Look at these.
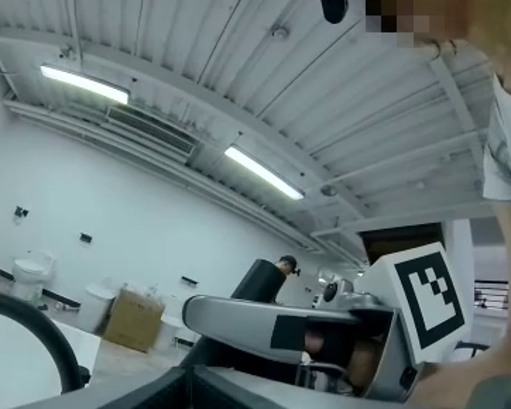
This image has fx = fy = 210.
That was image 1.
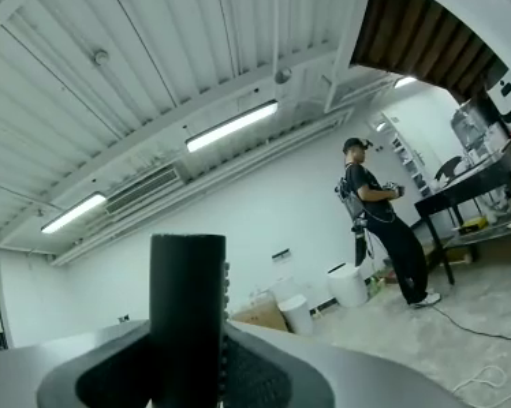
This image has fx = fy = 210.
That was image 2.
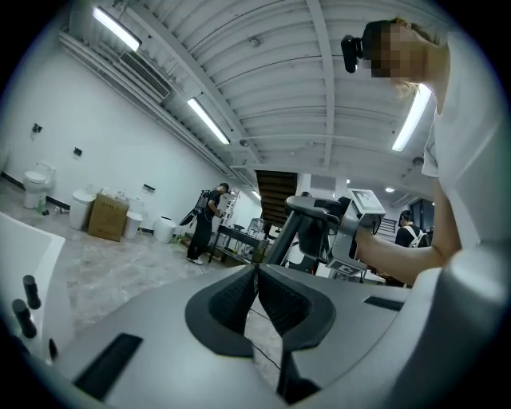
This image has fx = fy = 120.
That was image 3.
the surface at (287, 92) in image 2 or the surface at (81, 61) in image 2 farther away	the surface at (287, 92) in image 2
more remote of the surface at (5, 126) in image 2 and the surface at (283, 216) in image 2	the surface at (283, 216) in image 2
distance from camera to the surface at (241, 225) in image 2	3.4 metres
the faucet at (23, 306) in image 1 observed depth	0.1 metres
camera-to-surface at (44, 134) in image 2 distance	1.3 metres
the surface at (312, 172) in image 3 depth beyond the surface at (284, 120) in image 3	0.8 metres
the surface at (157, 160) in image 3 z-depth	2.3 metres
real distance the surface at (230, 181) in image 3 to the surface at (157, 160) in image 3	2.7 metres
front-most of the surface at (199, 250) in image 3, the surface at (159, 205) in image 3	the surface at (199, 250) in image 3
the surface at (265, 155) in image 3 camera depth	3.1 metres
